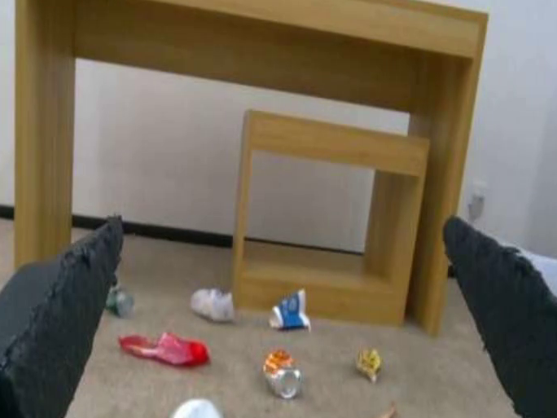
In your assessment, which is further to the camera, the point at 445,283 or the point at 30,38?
the point at 445,283

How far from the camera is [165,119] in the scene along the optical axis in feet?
5.733

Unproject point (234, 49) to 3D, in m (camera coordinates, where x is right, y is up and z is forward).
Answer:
(-0.170, 0.445, 1.470)

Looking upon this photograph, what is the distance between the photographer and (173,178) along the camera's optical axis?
5.813 feet

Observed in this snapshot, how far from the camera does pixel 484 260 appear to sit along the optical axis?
0.347 ft

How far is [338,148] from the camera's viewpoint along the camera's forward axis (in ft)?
4.081

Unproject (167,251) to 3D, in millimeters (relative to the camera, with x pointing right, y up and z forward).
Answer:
(-480, -137, 1639)

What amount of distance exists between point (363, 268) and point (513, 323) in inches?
57.60

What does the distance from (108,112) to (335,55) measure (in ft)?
3.267

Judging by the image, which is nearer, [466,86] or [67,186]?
[466,86]

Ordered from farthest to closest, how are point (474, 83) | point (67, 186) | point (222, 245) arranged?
1. point (222, 245)
2. point (67, 186)
3. point (474, 83)

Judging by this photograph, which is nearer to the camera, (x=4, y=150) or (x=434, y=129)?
(x=434, y=129)

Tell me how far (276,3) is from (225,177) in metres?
0.776

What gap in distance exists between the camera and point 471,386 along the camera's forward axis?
1051mm

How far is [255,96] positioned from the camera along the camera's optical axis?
1801 millimetres

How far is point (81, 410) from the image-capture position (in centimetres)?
71.5

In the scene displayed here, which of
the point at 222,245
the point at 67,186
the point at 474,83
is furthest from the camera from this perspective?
the point at 222,245

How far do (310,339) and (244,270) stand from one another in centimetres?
27.4

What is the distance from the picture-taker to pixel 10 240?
4.757 ft

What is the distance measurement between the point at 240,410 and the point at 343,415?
0.750ft

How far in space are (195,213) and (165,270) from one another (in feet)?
1.326

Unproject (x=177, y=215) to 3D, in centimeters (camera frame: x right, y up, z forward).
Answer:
(-47.1, -2.4, 178.7)

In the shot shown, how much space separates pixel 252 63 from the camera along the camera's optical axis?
148.7 cm
